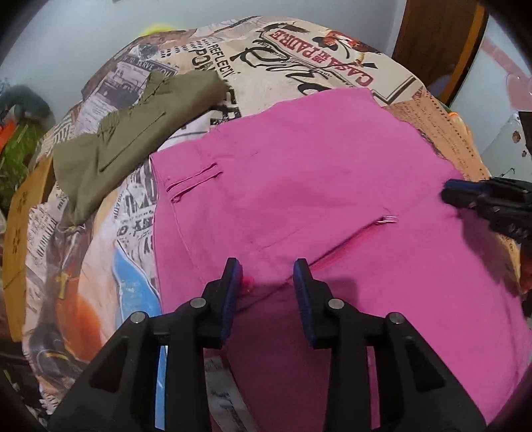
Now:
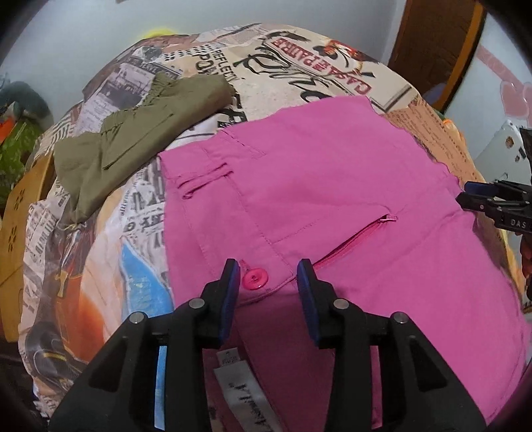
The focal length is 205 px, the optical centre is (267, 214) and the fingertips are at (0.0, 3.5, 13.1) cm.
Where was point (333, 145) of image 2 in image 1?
[330, 142]
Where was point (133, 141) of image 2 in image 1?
[127, 141]
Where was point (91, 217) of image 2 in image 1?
[89, 219]
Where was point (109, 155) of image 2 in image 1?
[105, 156]
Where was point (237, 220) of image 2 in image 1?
[228, 222]
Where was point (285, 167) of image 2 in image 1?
[277, 167]
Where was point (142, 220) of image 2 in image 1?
[134, 223]
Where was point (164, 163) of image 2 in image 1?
[154, 165]
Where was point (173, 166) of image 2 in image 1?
[162, 168]
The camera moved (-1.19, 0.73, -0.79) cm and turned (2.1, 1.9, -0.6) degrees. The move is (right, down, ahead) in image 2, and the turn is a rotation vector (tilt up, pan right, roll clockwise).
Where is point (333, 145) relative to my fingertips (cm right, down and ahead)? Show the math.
Match in image 1: (330, 142)
Lens distortion: small
Corrected for the turn = (330, 142) rotated by (-2.1, -1.9, 0.6) degrees = (323, 152)
Disparity in x = 323 - 333 = -10 px
Pixels from centre = 323 - 267 = 56 px
Depth = (focal length * move right - pixels from centre * move ahead) / disparity = (205 * (-1.19) - 56 * (-0.79)) / (-10) = (-243.95 - (-44.24)) / (-10) = -199.71 / (-10) = 20.0 cm
Right of the camera ≈ 7.0 cm
Down from the camera ≈ -7.2 cm
Offset = (right, down, depth) - fingertips = (7.0, -7.2, 20.0) - (0.0, 3.5, 13.1) = (7.0, -10.7, 6.9) cm
Would the fingertips close on that exact spot? no
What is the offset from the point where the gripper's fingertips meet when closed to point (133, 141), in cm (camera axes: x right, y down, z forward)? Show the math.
Match in image 1: (127, 141)
Lens distortion: too large to triangulate
Depth ≈ 20.8 cm
Right of the camera ≈ -17.1 cm
Down from the camera ≈ -9.3 cm
Offset = (right, down, depth) - fingertips = (-17.1, -9.3, 20.8) - (0.0, 3.5, 13.1) = (-17.1, -12.8, 7.7) cm
Would the fingertips close on that exact spot? no
